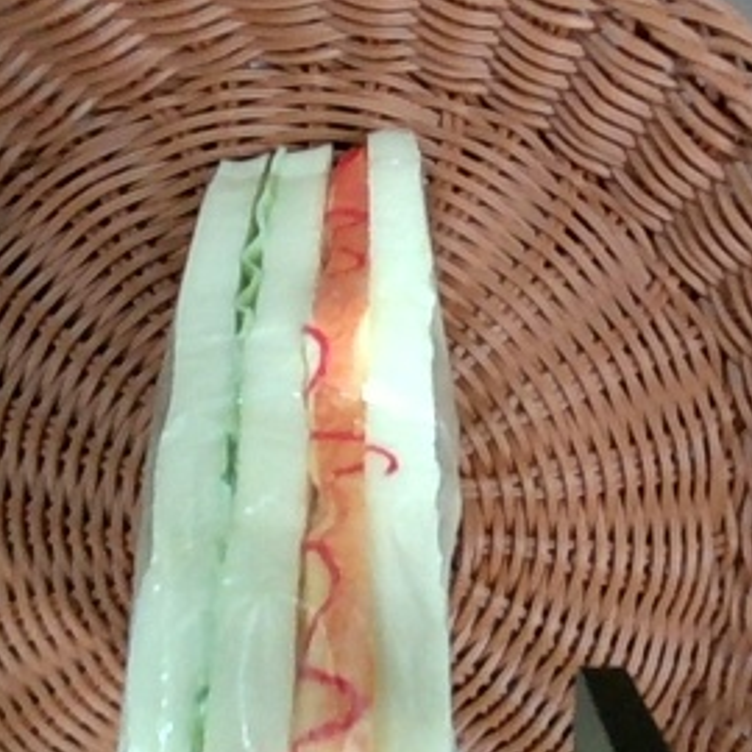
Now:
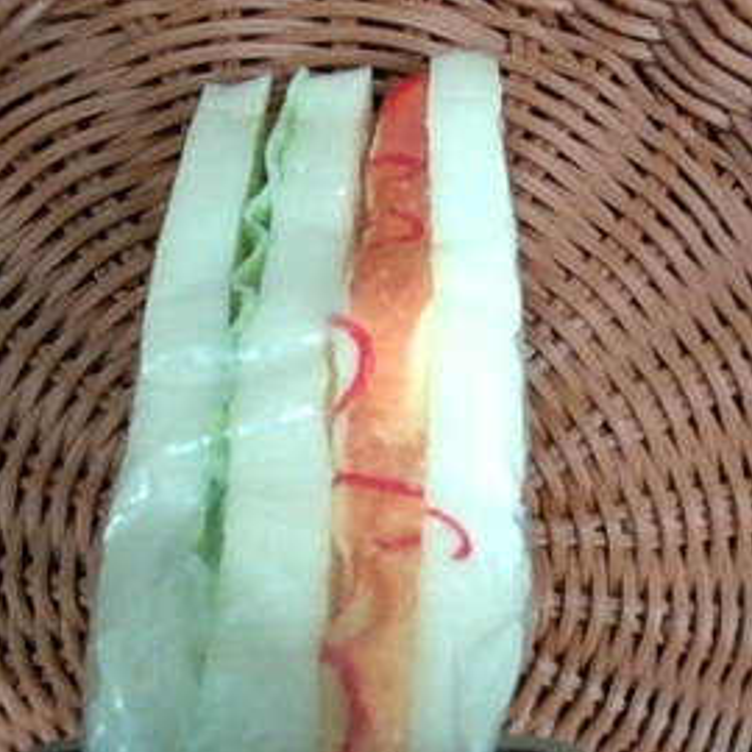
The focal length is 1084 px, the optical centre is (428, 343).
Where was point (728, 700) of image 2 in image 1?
[624, 616]
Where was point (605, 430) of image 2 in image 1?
[520, 409]
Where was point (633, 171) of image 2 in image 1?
[538, 213]
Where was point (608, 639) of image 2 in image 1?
[528, 569]
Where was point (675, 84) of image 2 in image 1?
[568, 146]
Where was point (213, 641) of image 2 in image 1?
[221, 540]
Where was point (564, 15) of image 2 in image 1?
[482, 96]
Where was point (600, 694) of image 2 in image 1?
[523, 612]
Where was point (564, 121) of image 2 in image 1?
[483, 177]
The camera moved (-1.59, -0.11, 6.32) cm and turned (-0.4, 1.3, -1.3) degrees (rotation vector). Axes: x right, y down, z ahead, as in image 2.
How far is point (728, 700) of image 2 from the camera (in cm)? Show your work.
Match in image 1: (624, 616)
Lens distortion: small
With the camera's turn undone = (624, 616) rotated by (0.4, -1.3, 1.3) degrees = (592, 611)
Parallax in x = 592 - 728 = -136 px
Pixels from centre = 592 - 428 = 164 px
Depth = (focal length · move right - pixels from centre · move ahead) / parallax = (1084 · (-1.59) - 164 · 6.32) / (-136) = (-1723.56 - 1036.48) / (-136) = -2760.04 / (-136) = 20.3 cm
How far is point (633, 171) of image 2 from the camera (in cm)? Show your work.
Match in image 1: (538, 213)
Lens distortion: small
With the camera's turn undone = (538, 213) rotated by (0.4, -1.3, 1.3) degrees = (516, 208)
Parallax in x = 516 - 633 = -117 px
Pixels from centre = 516 - 428 = 88 px
Depth = (focal length · move right - pixels from centre · move ahead) / parallax = (1084 · (-1.59) - 88 · 6.32) / (-117) = (-1723.56 - 556.16) / (-117) = -2279.72 / (-117) = 19.5 cm
